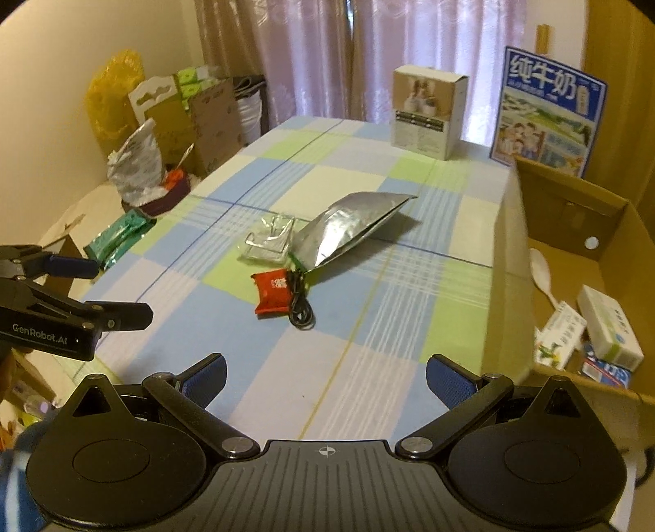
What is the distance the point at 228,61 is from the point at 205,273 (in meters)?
1.821

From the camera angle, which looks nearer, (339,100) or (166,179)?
(166,179)

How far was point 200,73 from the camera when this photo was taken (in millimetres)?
1128

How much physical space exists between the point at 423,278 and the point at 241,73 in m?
1.841

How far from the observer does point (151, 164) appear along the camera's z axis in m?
1.033

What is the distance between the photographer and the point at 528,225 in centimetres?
39.2

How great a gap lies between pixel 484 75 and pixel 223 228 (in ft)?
4.510

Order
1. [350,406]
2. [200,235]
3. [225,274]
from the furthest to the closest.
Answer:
1. [200,235]
2. [225,274]
3. [350,406]

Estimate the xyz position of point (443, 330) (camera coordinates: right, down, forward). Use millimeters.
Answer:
(130, 51, 318)

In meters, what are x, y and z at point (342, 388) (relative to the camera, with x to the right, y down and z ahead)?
(0.016, 0.100, 0.281)

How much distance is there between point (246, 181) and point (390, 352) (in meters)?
0.431

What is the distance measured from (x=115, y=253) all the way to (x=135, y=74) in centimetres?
107.7

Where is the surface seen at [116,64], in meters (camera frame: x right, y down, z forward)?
(-1.039, -1.091, 0.958)

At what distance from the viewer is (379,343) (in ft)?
1.028

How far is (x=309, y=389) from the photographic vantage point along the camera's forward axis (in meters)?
0.282

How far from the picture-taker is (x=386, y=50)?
1154 mm

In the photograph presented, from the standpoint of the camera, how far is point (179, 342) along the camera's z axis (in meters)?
0.324

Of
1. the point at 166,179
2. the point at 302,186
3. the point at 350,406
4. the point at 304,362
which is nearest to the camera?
the point at 350,406

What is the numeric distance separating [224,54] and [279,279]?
190.2 cm

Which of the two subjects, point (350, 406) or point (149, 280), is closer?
point (350, 406)

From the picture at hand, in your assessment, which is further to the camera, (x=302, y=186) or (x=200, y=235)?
(x=302, y=186)

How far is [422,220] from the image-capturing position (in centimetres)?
44.7

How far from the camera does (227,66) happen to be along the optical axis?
4.980 ft
